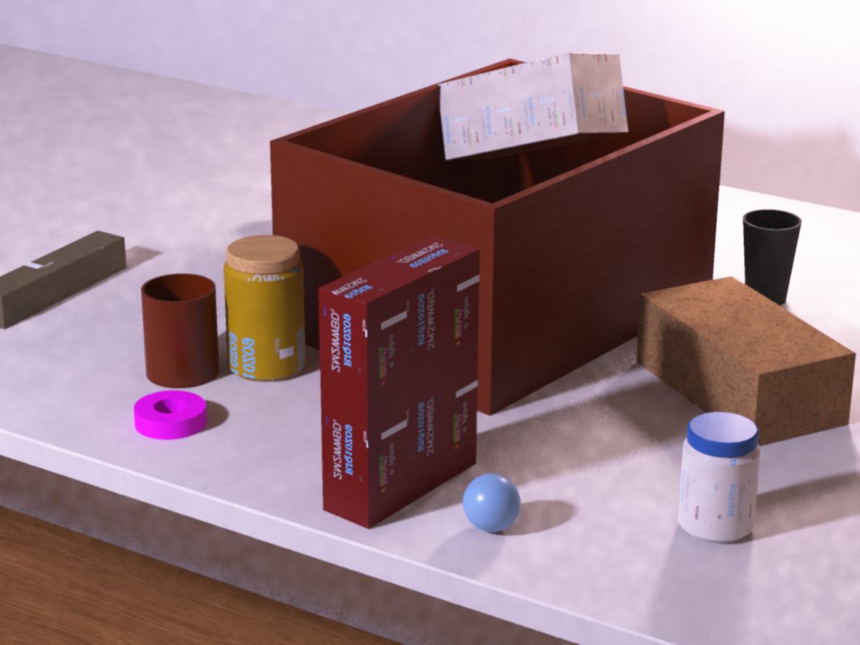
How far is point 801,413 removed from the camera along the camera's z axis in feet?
6.224

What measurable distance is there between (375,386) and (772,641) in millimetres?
398

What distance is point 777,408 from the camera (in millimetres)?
1881

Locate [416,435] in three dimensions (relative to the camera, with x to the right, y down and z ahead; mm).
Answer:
(-13, 102, 1760)

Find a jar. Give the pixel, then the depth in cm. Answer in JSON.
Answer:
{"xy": [264, 308], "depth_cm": 197.3}

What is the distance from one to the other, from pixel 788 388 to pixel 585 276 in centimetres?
25.2

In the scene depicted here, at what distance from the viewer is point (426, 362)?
174.3cm

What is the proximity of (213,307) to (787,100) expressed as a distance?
86.0cm

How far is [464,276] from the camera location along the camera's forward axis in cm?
175.5

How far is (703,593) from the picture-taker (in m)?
1.647

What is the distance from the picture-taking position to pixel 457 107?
219.2 cm

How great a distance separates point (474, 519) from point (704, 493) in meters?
0.202

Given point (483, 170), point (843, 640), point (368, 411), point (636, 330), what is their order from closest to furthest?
1. point (843, 640)
2. point (368, 411)
3. point (636, 330)
4. point (483, 170)

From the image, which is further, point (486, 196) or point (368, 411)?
point (486, 196)

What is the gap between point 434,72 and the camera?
2.723 metres

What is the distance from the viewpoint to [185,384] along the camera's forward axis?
1.997m

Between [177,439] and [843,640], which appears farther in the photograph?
[177,439]

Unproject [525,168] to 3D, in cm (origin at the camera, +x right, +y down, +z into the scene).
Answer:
(11.4, -18.3, 233.4)
